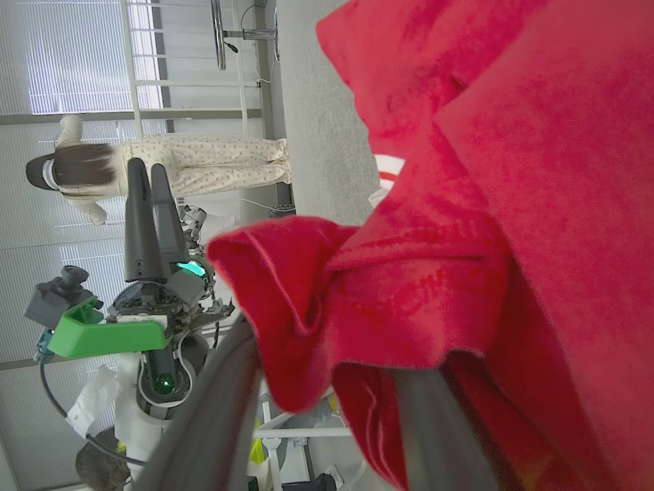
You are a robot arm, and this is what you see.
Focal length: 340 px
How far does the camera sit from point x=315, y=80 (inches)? Its depth is about 10.2 in.
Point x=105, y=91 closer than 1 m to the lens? nope
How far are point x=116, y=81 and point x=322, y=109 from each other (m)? Roughly 2.610 m.
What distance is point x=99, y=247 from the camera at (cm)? Maybe 221.5 cm.
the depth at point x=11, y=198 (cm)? 203.2 cm, roughly.
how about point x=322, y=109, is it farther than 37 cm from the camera nope
